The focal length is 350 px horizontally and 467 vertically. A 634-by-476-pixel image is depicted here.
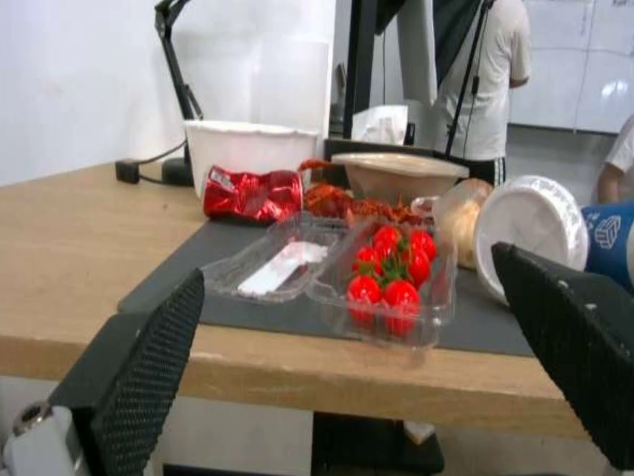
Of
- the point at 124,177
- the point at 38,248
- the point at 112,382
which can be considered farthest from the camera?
the point at 124,177

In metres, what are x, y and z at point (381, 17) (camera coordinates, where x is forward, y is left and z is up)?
(1.249, -0.235, 0.593)

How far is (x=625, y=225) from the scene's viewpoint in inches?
12.67

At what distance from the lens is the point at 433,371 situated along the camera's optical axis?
0.213m

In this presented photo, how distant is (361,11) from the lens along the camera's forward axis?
34.06 inches

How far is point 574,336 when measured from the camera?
78 mm

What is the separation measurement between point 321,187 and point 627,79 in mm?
2894

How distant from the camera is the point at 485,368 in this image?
0.219 metres

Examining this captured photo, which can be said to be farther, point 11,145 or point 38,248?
point 11,145

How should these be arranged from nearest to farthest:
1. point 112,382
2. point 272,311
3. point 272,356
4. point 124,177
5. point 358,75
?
point 112,382
point 272,356
point 272,311
point 124,177
point 358,75

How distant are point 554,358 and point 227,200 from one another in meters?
0.384

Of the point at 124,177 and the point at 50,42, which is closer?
the point at 124,177

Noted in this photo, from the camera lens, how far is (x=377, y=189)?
1.635 ft

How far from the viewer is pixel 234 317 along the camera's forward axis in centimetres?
24.3

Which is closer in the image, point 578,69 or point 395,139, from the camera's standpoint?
point 395,139

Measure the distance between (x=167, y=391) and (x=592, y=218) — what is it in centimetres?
42.6

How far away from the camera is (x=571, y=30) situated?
226.8 centimetres

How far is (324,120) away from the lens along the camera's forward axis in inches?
30.25

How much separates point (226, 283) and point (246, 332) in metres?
0.062

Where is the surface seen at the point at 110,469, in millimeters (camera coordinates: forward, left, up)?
(70, 41, -35)

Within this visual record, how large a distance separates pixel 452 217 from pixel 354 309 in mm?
199

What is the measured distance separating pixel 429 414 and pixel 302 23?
2.308ft

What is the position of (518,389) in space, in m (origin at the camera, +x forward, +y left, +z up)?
(0.204, -0.120, -0.067)
